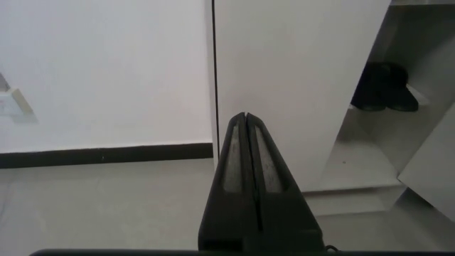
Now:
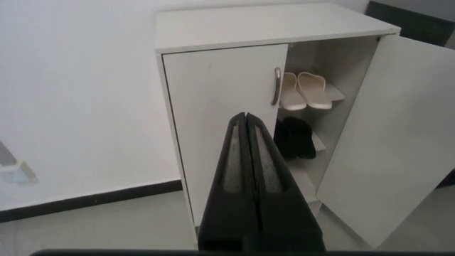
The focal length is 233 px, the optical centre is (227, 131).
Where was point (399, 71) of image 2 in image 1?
out of view
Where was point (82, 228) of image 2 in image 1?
[82, 188]
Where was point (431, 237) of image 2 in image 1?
out of view
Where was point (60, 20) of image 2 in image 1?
out of view
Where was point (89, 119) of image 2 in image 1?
[98, 35]
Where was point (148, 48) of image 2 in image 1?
out of view
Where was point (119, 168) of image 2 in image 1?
[132, 116]
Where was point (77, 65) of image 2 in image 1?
out of view
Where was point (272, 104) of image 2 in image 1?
out of view
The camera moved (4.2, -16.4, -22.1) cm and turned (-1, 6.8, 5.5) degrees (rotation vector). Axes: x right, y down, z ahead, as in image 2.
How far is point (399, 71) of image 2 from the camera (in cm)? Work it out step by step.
In image 1: out of view, so can't triangulate
Depth by eye ≈ 47.4 cm
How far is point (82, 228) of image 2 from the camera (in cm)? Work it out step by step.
In image 1: (82, 188)
Lens distortion: small
Without the rotation = (82, 188) rotated by (1, -6.8, -5.5) degrees = (48, 204)
Shift in x = 48 - 82 = -34 px
Pixels from centre = 48 - 227 = -179 px
Depth = (focal length · move right - pixels from centre · move ahead) / shift = (233 · 4.2 - (-179) · (-22.1)) / (-34) = (978.6 - 3955.9) / (-34) = -2977.3 / (-34) = 87.6 cm
